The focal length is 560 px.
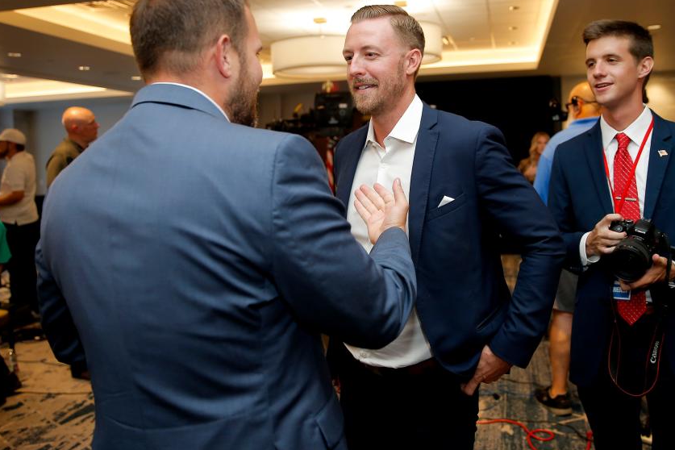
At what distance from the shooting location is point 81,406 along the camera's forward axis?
11.7 feet

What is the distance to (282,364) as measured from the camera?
950mm

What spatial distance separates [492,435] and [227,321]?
250cm

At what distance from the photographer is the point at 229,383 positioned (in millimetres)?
908

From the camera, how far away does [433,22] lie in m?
7.85

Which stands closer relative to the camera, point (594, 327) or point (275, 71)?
point (594, 327)

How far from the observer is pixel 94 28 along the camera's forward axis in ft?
25.1

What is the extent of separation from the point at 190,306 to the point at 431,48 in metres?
6.20

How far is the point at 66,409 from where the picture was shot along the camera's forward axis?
352cm

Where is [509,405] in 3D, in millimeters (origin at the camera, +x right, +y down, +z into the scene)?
(1025, 1075, 3346)

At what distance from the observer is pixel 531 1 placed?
688 cm

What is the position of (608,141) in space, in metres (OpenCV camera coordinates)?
(0.85, -0.26, 1.74)

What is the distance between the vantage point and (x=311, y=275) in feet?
2.83

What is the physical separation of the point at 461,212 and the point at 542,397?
237 centimetres

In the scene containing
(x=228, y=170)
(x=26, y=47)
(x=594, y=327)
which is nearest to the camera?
(x=228, y=170)

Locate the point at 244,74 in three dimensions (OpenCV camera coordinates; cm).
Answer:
(-16, -27, 100)

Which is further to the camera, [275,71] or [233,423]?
[275,71]

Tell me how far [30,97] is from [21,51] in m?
6.23

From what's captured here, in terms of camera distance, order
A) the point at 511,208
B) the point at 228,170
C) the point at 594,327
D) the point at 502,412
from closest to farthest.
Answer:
the point at 228,170 < the point at 511,208 < the point at 594,327 < the point at 502,412

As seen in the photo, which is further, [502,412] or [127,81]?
[127,81]

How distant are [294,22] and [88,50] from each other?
2.80m

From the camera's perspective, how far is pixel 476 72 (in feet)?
34.7

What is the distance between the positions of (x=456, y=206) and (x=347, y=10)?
632cm
